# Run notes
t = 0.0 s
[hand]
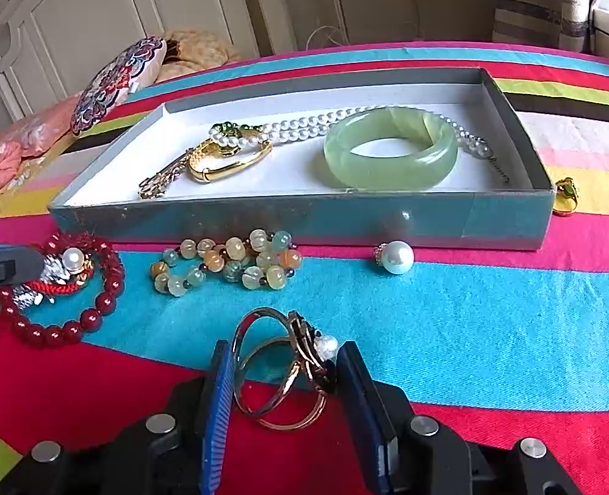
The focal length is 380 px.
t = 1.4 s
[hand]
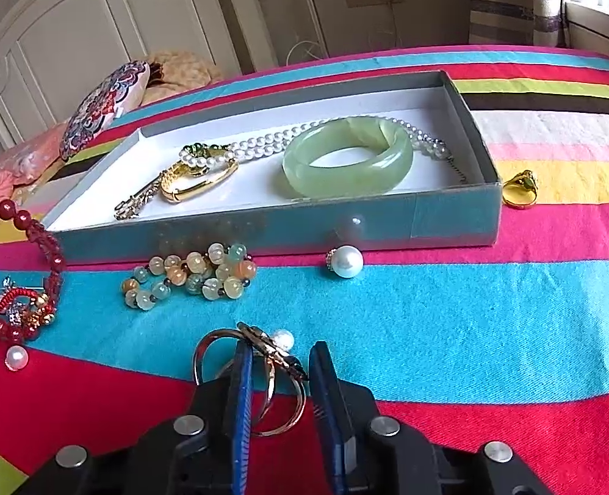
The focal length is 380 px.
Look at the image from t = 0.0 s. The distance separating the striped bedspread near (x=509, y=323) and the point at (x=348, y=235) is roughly 3.2 inches.
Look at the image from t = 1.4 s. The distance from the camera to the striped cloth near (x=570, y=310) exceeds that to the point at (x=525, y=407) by 0.8 inches.
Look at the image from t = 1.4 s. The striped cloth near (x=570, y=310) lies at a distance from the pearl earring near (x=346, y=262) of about 3.9 inches.
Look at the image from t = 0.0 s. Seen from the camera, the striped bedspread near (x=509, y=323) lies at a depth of 5.0 inches.
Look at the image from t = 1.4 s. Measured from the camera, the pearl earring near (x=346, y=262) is 6.3 inches away.
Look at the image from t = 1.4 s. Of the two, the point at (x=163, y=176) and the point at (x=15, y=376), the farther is the point at (x=163, y=176).
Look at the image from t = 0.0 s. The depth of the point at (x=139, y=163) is 11.7 inches.
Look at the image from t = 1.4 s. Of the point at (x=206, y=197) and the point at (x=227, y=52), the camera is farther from the point at (x=227, y=52).
